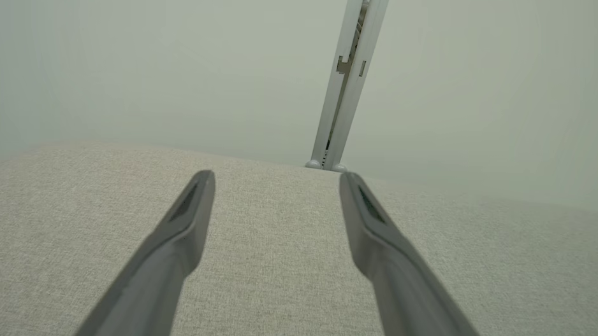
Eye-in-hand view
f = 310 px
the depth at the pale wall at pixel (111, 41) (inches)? 24.8 inches
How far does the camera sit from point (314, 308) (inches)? 9.7 inches
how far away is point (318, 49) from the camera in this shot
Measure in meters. 0.685 meters
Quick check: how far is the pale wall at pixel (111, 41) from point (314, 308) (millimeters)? 687 millimeters
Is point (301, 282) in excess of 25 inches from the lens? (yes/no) no
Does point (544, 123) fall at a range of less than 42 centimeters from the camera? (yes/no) no
